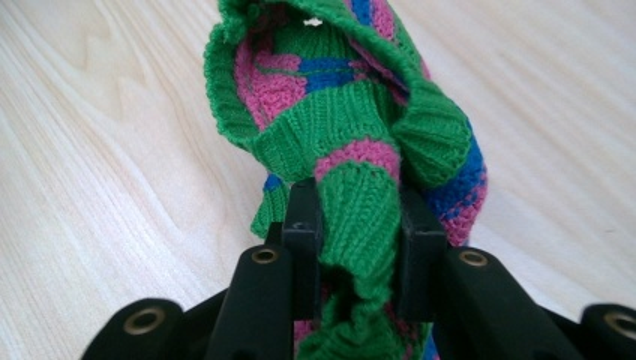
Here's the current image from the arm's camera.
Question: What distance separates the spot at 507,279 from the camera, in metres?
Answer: 0.062 m

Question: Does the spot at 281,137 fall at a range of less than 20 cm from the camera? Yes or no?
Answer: Yes

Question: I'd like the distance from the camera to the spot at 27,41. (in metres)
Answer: 0.192 m

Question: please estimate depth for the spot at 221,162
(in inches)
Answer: 6.6 in

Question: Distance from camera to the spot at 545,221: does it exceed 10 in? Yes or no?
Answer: No

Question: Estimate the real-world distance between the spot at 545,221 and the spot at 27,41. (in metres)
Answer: 0.299 m

